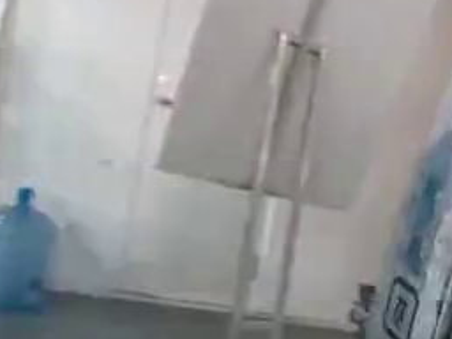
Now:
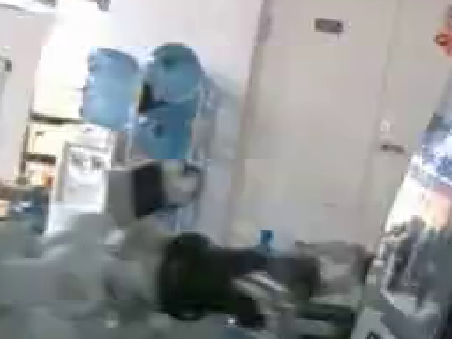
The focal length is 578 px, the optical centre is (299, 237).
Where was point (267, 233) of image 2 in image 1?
[26, 192]
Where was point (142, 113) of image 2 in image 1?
out of view
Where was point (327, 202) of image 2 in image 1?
[100, 159]
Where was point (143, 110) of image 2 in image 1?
out of view
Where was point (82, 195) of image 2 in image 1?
out of view
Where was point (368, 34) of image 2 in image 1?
out of view
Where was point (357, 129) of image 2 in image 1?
[134, 81]
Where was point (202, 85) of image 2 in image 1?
out of view
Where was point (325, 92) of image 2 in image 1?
[96, 37]
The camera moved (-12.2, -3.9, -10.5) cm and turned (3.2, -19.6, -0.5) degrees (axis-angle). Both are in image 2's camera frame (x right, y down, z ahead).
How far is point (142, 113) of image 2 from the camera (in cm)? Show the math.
Same point in image 1: out of view, so can't triangulate
Depth ≈ 284.6 cm
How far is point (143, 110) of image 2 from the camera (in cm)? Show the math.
Same point in image 1: out of view, so can't triangulate
Depth ≈ 287.2 cm
